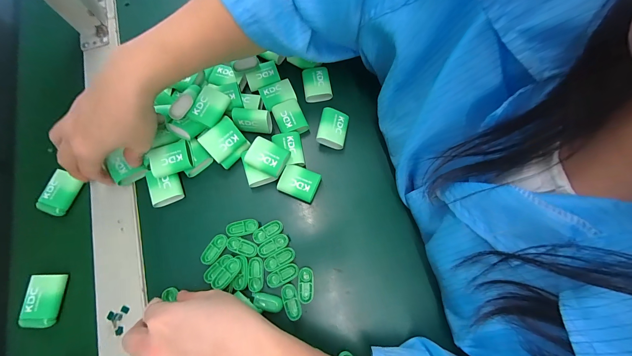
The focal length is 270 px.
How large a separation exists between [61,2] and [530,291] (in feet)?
1.924

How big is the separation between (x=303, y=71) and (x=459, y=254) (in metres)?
0.275

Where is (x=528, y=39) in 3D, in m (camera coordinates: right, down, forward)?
(0.130, -0.084, 0.163)

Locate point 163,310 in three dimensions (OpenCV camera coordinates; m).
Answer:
(-0.120, 0.105, 0.210)

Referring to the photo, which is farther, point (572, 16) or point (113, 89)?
point (113, 89)

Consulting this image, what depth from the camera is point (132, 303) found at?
0.911 feet

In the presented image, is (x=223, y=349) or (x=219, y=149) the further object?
(x=219, y=149)

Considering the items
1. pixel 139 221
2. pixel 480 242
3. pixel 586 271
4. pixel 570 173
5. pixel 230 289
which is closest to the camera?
pixel 586 271

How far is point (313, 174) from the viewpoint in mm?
304

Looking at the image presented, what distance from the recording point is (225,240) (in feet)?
0.950

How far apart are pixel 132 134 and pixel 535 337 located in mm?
349

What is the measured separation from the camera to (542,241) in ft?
0.569

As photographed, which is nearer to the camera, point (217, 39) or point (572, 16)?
point (572, 16)

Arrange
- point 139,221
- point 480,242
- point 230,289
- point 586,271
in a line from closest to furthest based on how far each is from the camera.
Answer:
point 586,271 → point 480,242 → point 230,289 → point 139,221

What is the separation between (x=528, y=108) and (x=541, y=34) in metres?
0.046

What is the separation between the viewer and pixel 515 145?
7.78 inches

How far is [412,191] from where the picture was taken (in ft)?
0.898

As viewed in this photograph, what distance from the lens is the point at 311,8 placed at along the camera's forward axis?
0.242 meters

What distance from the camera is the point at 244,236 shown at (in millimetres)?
295

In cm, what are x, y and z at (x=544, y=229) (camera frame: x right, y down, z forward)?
(14.6, 3.3, 17.0)

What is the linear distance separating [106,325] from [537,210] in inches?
15.38

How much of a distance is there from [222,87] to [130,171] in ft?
0.469

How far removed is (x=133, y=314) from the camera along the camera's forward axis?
0.899ft
